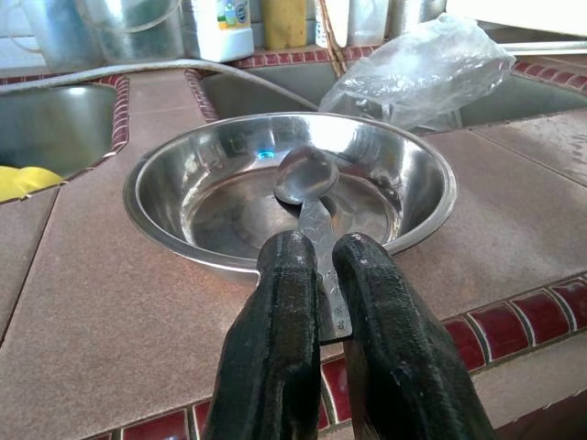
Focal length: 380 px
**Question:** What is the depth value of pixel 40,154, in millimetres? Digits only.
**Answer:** 473

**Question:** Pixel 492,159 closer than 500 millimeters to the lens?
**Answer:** yes

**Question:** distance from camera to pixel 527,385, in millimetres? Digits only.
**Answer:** 144

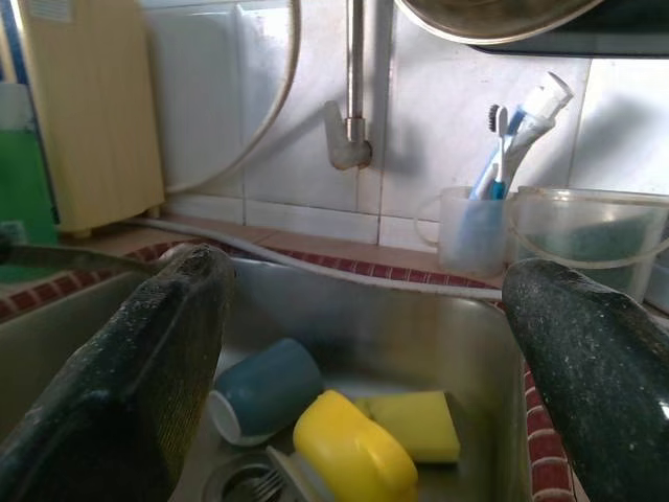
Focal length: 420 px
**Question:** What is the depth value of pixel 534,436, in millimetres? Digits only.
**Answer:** 220

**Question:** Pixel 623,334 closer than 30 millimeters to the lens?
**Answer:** no

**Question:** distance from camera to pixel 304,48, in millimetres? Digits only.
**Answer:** 472

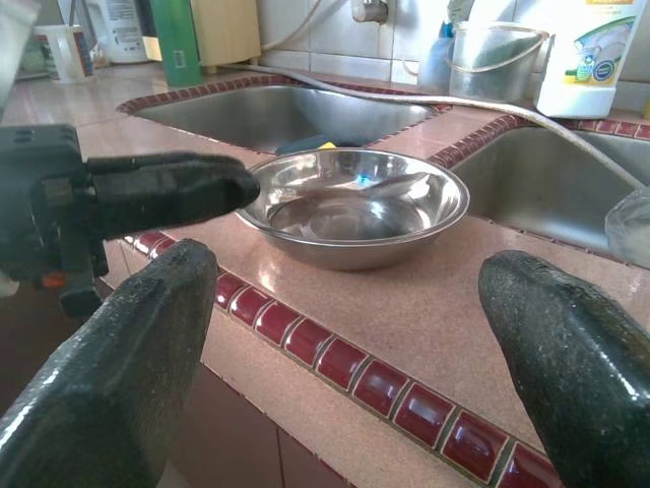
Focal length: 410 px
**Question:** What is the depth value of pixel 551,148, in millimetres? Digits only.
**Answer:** 500

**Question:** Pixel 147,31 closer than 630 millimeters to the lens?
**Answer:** no

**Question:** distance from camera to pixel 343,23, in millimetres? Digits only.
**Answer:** 733

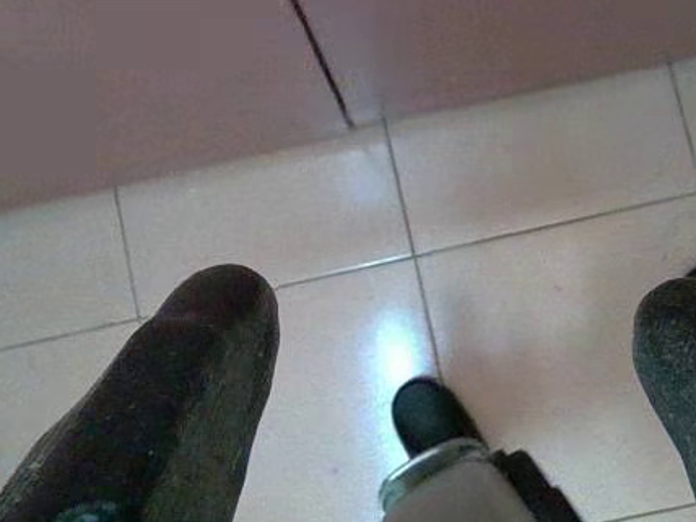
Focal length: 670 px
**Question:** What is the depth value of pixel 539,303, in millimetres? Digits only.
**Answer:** 630

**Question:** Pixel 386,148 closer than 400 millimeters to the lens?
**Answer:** no

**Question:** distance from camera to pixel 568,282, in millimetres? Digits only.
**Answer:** 625

